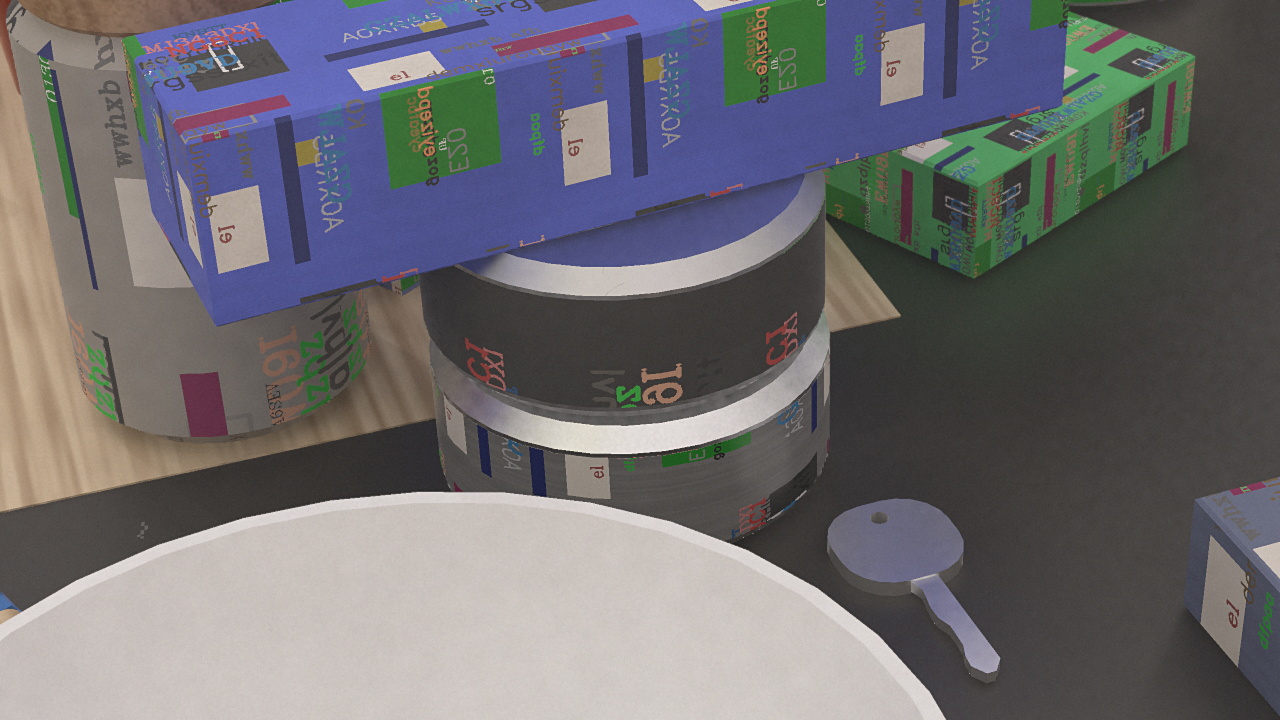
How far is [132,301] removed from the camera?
52.1 centimetres

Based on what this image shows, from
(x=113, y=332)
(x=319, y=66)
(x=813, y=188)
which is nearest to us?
(x=319, y=66)

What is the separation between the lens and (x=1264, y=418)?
1.767ft

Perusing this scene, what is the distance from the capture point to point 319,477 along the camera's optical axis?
0.535 metres

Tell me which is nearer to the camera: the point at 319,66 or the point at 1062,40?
the point at 319,66

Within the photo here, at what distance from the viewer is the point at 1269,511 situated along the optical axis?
1.530ft

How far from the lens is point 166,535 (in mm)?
520

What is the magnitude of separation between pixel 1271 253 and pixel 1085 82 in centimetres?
6.3

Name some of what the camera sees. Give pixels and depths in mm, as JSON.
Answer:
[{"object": "key", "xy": [910, 564], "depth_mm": 496}]

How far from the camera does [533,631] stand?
41.7 centimetres

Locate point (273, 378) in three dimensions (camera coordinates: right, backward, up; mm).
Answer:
(-80, -535, -4)

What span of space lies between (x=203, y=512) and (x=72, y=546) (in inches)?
1.12

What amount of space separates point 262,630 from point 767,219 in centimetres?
13.3

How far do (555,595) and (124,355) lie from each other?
157 millimetres

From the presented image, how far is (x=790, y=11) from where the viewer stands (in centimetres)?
47.3

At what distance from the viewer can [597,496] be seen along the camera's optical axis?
19.30 inches

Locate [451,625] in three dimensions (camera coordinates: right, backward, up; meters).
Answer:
(-0.032, -0.419, -0.046)

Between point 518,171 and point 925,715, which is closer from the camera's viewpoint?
point 925,715
